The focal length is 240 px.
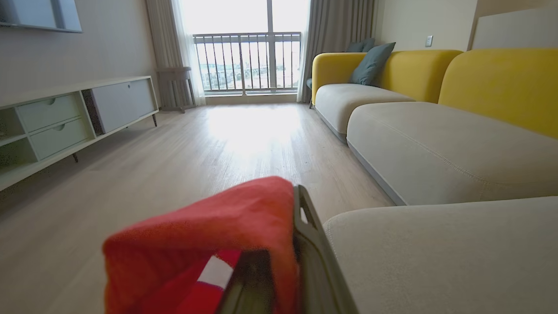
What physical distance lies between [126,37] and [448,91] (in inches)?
118.06

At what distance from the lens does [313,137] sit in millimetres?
2053

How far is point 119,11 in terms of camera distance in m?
2.464

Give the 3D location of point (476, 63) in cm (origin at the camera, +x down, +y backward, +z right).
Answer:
(-50.7, -125.3, 106.5)

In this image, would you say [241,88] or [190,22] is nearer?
[190,22]

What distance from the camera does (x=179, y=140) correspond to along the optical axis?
214.0 cm

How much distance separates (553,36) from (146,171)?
247.4cm

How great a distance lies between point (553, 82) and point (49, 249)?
82.69 inches

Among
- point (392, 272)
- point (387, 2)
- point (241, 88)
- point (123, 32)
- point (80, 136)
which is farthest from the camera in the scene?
point (241, 88)

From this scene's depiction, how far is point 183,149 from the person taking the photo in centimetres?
193.8

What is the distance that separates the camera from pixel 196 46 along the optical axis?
11.443ft

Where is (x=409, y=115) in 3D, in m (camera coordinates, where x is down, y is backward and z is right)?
(-0.204, -1.170, 0.641)

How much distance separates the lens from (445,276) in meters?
0.301

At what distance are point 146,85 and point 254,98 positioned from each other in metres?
1.657

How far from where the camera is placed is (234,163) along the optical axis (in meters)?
1.631

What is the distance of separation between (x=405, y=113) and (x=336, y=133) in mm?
697

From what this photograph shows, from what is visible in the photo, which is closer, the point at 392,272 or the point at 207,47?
the point at 392,272

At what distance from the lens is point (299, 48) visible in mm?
3699

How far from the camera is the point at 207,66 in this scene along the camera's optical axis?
3.671m

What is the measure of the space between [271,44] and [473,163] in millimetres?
3520

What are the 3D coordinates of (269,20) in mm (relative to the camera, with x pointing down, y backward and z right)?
(-1996, -3538, -133)

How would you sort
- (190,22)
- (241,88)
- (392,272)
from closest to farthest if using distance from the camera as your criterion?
(392,272), (190,22), (241,88)
